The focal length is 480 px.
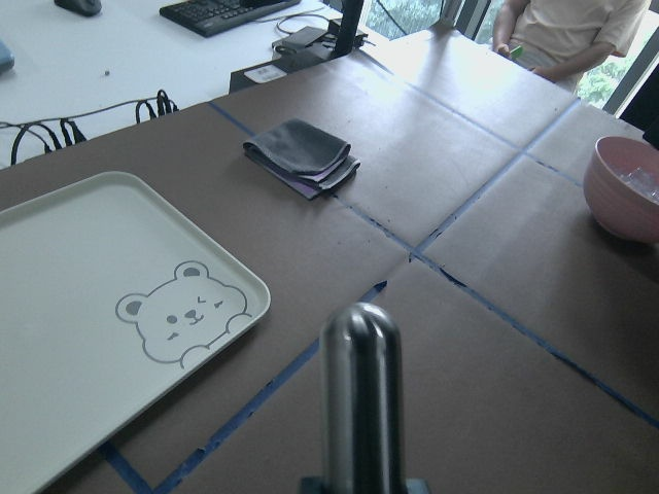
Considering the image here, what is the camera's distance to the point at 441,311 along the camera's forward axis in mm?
549

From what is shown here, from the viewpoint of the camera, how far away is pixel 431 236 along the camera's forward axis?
64.4 cm

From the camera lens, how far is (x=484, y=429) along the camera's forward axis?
1.485 ft

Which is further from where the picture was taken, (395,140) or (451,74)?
(451,74)

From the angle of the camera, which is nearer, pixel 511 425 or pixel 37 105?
pixel 511 425

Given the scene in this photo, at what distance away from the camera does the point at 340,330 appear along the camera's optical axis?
121 mm

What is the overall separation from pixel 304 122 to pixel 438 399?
1.505ft

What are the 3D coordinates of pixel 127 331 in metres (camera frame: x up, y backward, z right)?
(-0.075, -0.436, -0.185)

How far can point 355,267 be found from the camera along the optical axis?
0.568m

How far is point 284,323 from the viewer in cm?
48.7

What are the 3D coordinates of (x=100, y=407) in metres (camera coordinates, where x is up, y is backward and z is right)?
(-0.126, -0.382, -0.184)

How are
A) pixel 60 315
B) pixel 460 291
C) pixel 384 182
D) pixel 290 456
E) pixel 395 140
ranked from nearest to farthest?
1. pixel 290 456
2. pixel 60 315
3. pixel 460 291
4. pixel 384 182
5. pixel 395 140

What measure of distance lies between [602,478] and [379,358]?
0.448 metres

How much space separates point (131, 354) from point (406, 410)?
25.4 centimetres

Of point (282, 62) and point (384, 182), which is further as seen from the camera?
point (282, 62)

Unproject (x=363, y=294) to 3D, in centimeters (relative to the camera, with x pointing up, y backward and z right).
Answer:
(-5.1, -54.0, 3.8)

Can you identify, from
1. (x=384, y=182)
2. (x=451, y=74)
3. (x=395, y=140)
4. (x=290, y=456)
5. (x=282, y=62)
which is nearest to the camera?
(x=290, y=456)

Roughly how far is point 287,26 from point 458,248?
95.6cm

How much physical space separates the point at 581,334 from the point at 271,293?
0.374 m

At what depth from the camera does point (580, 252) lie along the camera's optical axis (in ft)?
2.284

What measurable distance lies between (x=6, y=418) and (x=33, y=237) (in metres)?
0.197

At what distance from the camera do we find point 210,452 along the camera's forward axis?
1.249 feet

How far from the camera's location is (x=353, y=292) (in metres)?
0.539
